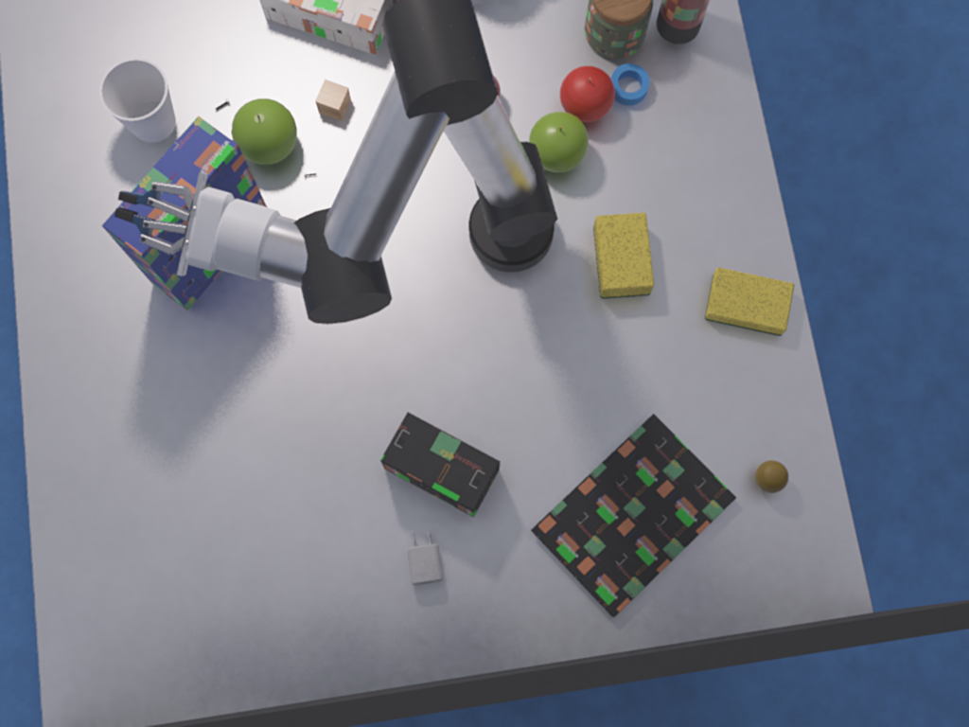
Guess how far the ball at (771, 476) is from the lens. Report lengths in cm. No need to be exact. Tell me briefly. Maybe 147 centimeters.
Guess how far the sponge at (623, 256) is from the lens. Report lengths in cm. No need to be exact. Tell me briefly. Maybe 153 centimeters.
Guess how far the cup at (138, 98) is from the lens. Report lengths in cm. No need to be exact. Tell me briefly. Maybe 161 centimeters.
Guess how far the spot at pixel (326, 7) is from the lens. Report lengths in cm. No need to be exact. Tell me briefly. Maybe 159 centimeters.
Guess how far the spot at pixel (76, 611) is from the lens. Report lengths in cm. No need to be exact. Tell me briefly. Maybe 147 centimeters.
